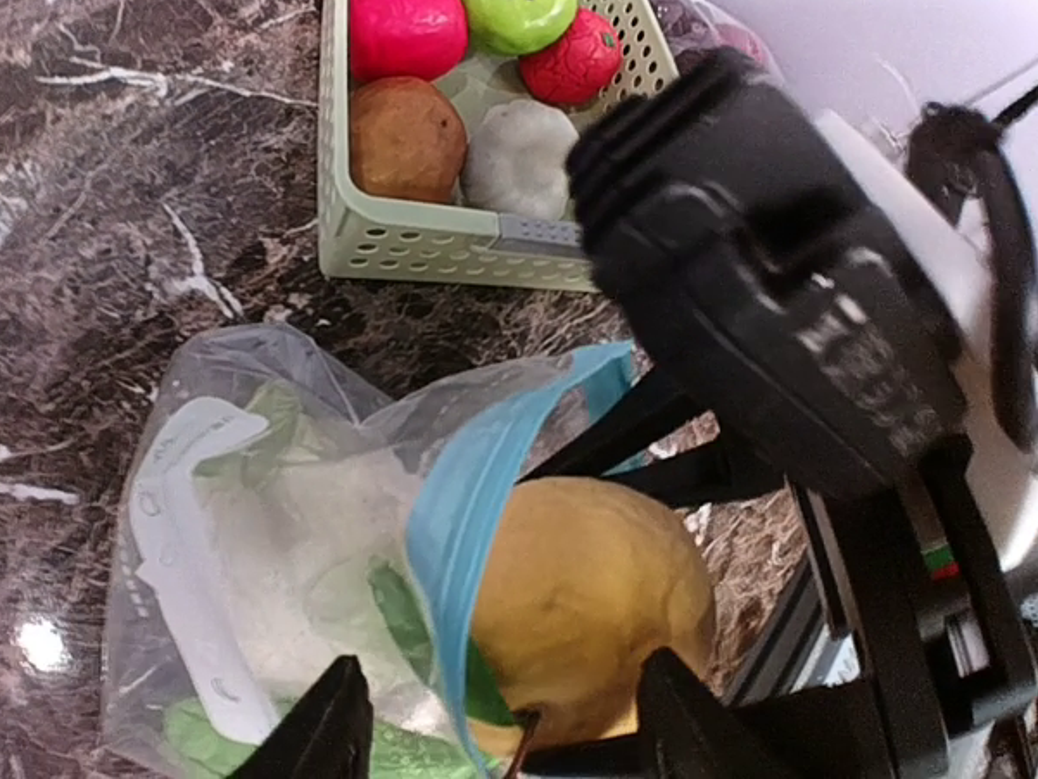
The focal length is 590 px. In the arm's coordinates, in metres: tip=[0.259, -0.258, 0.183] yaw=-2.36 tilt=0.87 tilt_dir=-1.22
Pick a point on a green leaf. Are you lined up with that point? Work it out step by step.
Green leaf: pixel (484, 705)
Going straight down, the gripper lands at: (469, 669)
Offset right in the picture ≈ 0.005 m
Offset up in the picture ≈ -0.009 m
Picture right, in the arm's axes = (cos(yaw), sin(yaw)) = (cos(-2.36), sin(-2.36)) = (-0.710, -0.704)
Picture up, in the arm's axes = (-sin(yaw), cos(yaw)) = (0.704, -0.710)
Move = offset right * picture right + offset up * picture up = 0.005 * (-0.710, -0.704) + (-0.009) * (0.704, -0.710) = (-0.010, 0.003) m
New position = tip + move = (0.259, -0.258) + (-0.010, 0.003) = (0.249, -0.255) m
Length of the move = sqrt((-0.010)^2 + 0.003^2) = 0.010 m
Lined up (within 0.02 m)? 0.010 < 0.02, so yes
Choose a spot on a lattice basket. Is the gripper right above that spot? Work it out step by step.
Lattice basket: pixel (389, 256)
Going straight down, the gripper lands at: (469, 669)
Offset right in the picture ≈ 0.009 m, ignoring height (the point only appears left of the landing spot because of the viewpoint)
Offset up in the picture ≈ 0.156 m
Picture right, in the arm's axes = (cos(yaw), sin(yaw)) = (cos(-2.36), sin(-2.36)) = (-0.710, -0.704)
Picture up, in the arm's axes = (-sin(yaw), cos(yaw)) = (0.704, -0.710)
Move = offset right * picture right + offset up * picture up = 0.009 * (-0.710, -0.704) + 0.156 * (0.704, -0.710) = (0.103, -0.117) m
New position = tip + move = (0.259, -0.258) + (0.103, -0.117) = (0.362, -0.375) m
Length of the move = sqrt(0.103^2 + (-0.117)^2) = 0.156 m
Lined up (within 0.02 m)? 0.156 >= 0.02, so no
